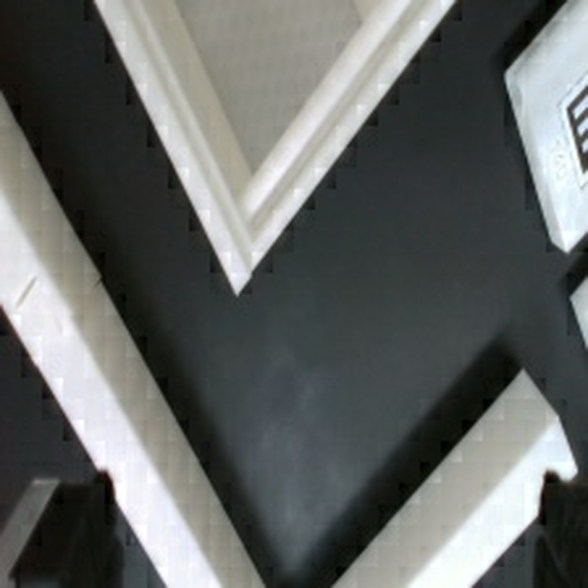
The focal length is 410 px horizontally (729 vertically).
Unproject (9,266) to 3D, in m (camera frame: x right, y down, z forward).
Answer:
(-0.116, -0.005, 0.166)

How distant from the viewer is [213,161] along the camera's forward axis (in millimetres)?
137

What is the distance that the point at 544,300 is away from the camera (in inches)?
8.21

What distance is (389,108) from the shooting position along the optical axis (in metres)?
0.190

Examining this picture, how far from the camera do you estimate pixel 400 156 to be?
194mm

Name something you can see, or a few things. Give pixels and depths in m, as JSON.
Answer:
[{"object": "tagged block", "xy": [557, 119], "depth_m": 0.182}, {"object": "case", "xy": [250, 185], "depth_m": 0.144}]

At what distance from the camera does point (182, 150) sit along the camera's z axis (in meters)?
0.132

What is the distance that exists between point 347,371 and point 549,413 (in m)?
0.092

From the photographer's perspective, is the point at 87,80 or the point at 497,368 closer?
the point at 87,80

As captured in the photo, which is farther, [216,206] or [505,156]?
[505,156]

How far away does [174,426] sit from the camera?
0.208 metres

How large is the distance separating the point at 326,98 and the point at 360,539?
147 mm

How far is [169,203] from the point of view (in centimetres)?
19.4

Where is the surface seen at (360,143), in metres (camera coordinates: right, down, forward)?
(0.029, -0.038, 0.193)

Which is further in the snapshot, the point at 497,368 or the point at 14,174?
the point at 497,368

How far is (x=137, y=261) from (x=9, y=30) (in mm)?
77

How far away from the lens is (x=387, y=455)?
0.722 feet

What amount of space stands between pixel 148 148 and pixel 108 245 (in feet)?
0.109
